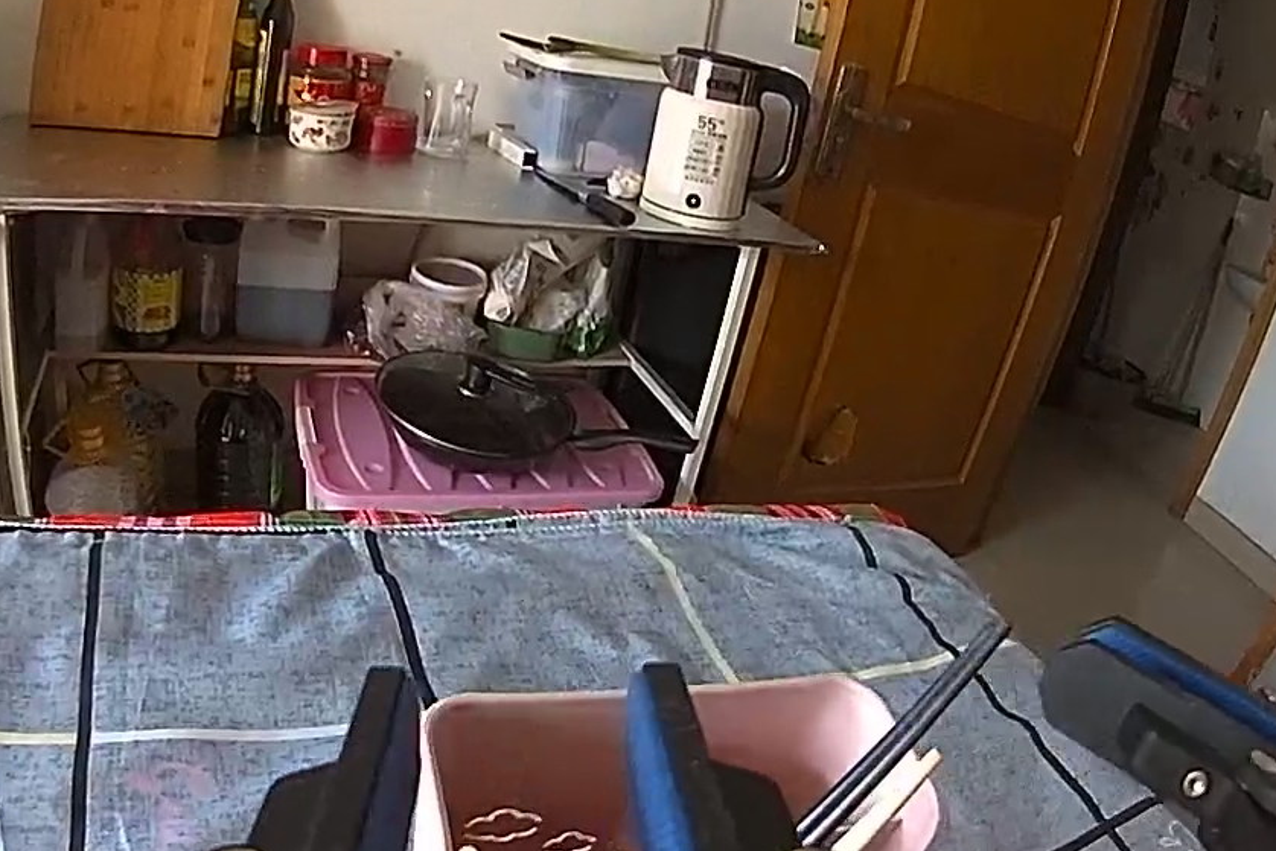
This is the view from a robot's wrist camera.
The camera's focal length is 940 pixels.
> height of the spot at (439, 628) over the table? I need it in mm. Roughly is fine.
It's 0 millimeters up.
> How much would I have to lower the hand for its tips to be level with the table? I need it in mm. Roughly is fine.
The tips are 229 millimeters up.
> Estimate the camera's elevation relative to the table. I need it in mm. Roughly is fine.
The camera is at 323 millimeters.
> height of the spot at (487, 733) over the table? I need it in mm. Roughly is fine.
Its height is 125 millimeters.
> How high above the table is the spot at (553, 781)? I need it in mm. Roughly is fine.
Its height is 105 millimeters.
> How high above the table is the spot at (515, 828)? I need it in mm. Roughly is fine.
Its height is 86 millimeters.
